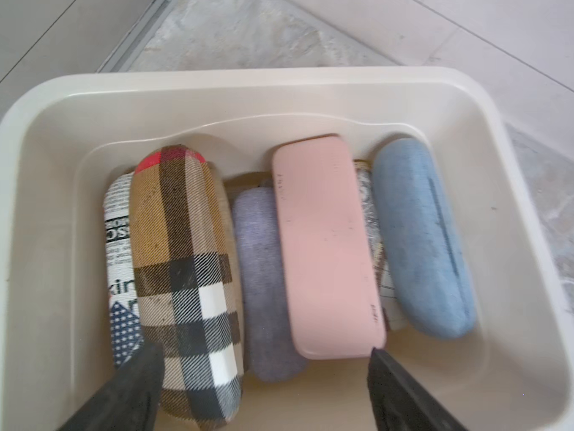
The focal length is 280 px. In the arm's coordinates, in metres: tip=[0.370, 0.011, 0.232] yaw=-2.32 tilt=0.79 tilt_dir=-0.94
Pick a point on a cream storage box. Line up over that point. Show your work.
Cream storage box: pixel (269, 76)
Spot straight below the gripper: (239, 315)
Offset right in the image ≈ 0.011 m
Offset up in the image ≈ 0.147 m
Image right, in the arm's axes = (cos(yaw), sin(yaw)) = (cos(-2.32), sin(-2.32)) = (-0.681, -0.732)
Image up, in the arm's axes = (-sin(yaw), cos(yaw)) = (0.732, -0.681)
Move = offset right × image right + offset up × image up = 0.011 × (-0.681, -0.732) + 0.147 × (0.732, -0.681) = (0.100, -0.108) m
New position = tip + move = (0.370, 0.011) + (0.100, -0.108) = (0.470, -0.097) m
Length of the move = √(0.100² + (-0.108)²) = 0.147 m
Already lined up (within 0.02 m)? 0.147 ≥ 0.02, so no
